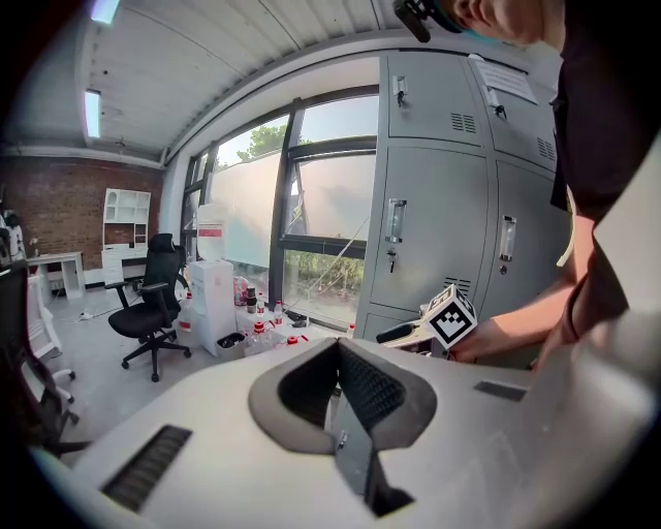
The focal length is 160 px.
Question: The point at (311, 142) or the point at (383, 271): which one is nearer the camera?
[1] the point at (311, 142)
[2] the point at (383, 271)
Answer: 2

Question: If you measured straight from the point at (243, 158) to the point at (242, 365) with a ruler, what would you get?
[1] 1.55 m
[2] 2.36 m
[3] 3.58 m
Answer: 2

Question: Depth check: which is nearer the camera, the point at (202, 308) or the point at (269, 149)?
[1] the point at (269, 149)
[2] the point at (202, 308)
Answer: 2

